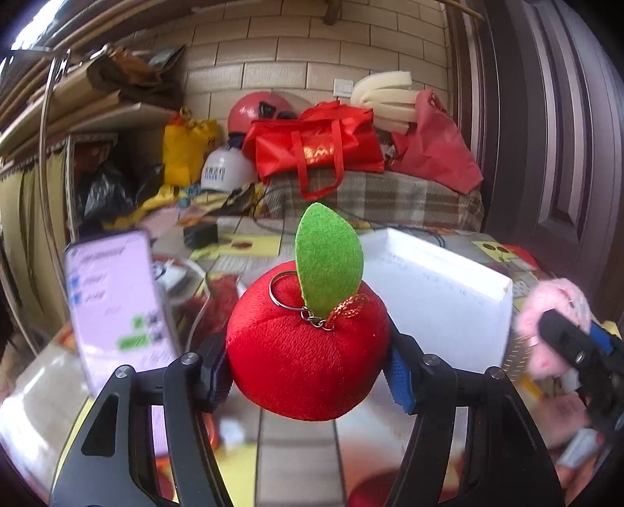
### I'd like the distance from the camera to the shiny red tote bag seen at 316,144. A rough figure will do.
Somewhere near 61 cm.

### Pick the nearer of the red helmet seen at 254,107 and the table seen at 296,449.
Going with the table.

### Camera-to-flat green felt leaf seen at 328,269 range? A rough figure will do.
Around 8 cm.

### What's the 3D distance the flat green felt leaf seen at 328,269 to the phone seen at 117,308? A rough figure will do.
Close to 13 cm.

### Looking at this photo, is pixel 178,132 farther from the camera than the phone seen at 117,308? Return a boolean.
true

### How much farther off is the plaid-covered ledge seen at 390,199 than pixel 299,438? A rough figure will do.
Estimated 54 cm.

